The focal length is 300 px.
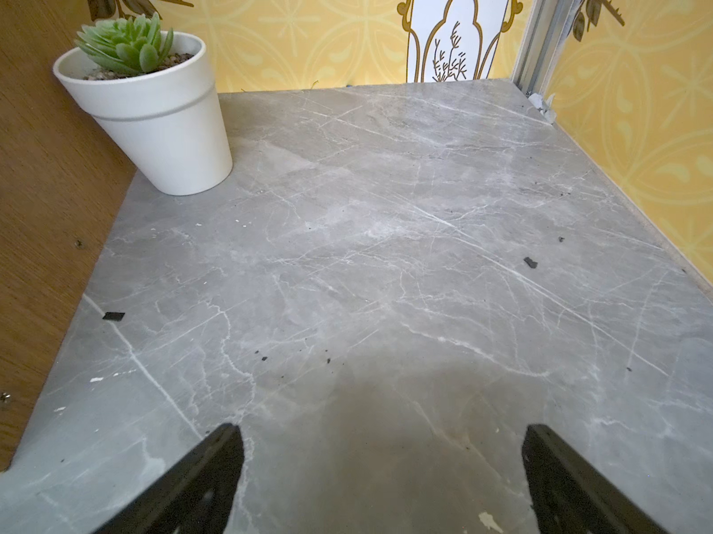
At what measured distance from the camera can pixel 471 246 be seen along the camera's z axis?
0.738 ft

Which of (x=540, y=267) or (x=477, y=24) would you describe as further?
(x=477, y=24)

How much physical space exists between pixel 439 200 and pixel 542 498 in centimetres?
21.2

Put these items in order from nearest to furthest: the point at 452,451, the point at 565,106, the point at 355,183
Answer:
the point at 452,451 → the point at 355,183 → the point at 565,106

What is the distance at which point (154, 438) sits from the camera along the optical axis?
6.08 inches

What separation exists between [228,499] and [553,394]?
0.161 meters

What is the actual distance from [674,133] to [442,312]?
11.36 inches

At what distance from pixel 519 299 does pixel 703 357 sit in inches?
4.28

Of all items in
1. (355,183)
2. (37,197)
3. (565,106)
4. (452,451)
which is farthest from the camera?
(565,106)

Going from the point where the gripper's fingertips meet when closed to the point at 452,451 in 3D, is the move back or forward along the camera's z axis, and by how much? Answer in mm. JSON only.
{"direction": "forward", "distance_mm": 50}

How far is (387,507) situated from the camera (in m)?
0.133

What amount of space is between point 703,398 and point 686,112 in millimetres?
243

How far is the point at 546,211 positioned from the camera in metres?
0.246

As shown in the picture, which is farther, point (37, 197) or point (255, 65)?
point (255, 65)

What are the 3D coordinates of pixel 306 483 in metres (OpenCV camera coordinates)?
(-0.022, 0.094, 0.140)

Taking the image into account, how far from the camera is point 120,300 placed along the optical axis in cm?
20.5

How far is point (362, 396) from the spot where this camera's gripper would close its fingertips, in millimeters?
70

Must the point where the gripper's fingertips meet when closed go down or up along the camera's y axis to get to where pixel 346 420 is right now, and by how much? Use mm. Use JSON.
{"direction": "down", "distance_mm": 23}

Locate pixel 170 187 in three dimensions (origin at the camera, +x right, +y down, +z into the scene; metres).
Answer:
(-0.153, -0.061, 0.260)

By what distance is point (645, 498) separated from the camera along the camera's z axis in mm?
128

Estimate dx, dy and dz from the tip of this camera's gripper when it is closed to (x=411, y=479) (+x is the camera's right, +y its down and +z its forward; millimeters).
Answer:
(18, 42, 44)

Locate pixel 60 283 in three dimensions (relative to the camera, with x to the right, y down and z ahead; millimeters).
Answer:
(-174, 9, 191)

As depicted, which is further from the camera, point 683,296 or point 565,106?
point 565,106

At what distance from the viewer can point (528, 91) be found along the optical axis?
0.424m

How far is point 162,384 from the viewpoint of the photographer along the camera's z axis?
170 mm

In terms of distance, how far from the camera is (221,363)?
177 mm

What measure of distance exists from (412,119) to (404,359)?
0.882ft
